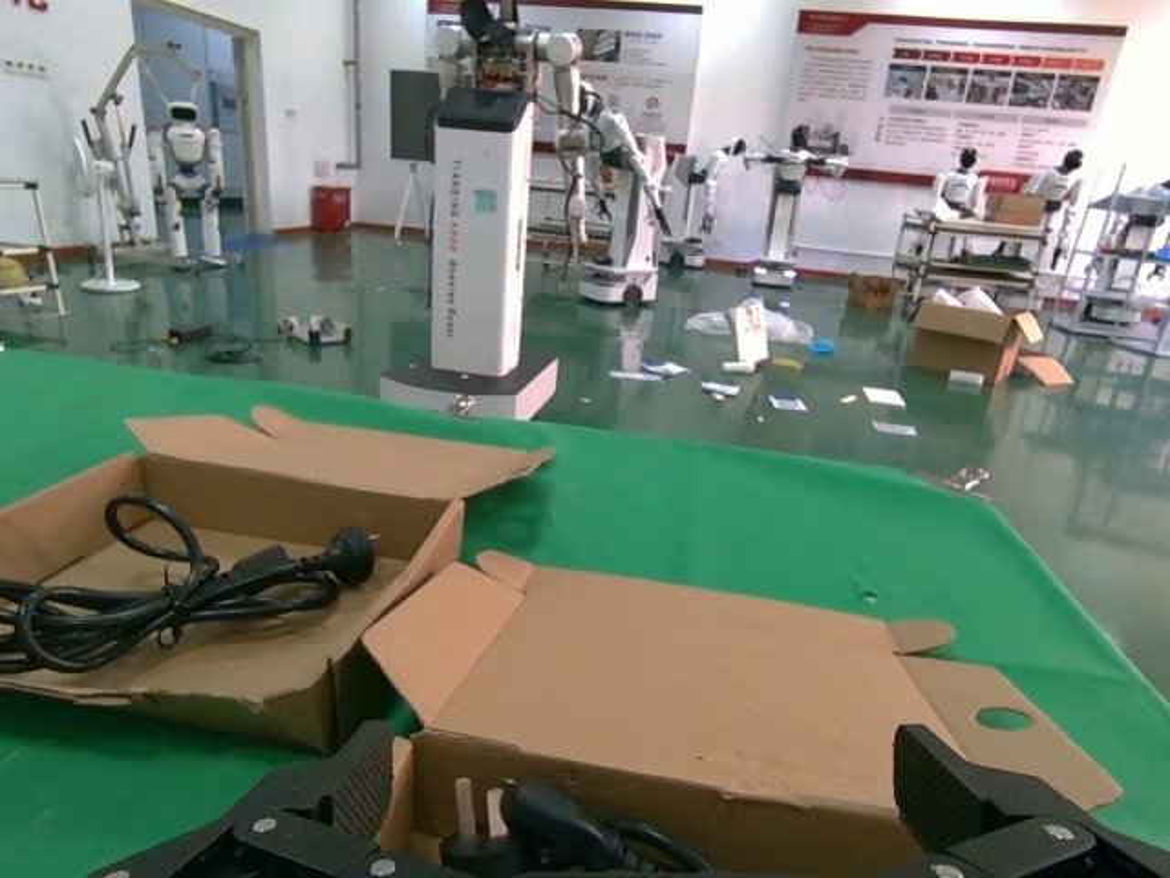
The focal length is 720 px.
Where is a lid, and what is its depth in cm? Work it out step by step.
Location: (379, 461)
Opposite edges: (130, 420), (515, 478)
Apparent span = √((515 − 130)² + (478 − 420)²) = 389 px
Real span ≈ 31.0 cm
Depth = focal length × real span / apparent span = 720 × 31.0 / 389 = 57.4 cm
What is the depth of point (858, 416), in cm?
347.2
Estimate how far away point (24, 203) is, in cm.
398.5
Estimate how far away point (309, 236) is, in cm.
677.5
